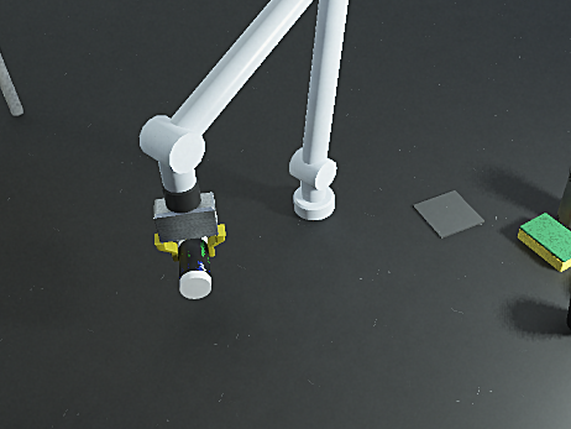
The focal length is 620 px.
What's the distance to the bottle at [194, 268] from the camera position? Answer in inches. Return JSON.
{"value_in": 38.5}
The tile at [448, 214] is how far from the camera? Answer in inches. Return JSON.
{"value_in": 47.8}
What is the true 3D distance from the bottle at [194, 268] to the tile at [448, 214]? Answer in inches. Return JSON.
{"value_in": 20.9}
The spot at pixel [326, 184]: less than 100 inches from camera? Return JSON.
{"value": true}
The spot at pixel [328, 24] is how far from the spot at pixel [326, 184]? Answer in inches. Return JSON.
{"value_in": 12.4}
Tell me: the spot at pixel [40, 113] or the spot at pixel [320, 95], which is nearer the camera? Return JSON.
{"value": "spot at pixel [320, 95]"}
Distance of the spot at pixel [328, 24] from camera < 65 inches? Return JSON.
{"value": true}
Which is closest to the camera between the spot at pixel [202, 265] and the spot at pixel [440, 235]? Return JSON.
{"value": "spot at pixel [202, 265]"}
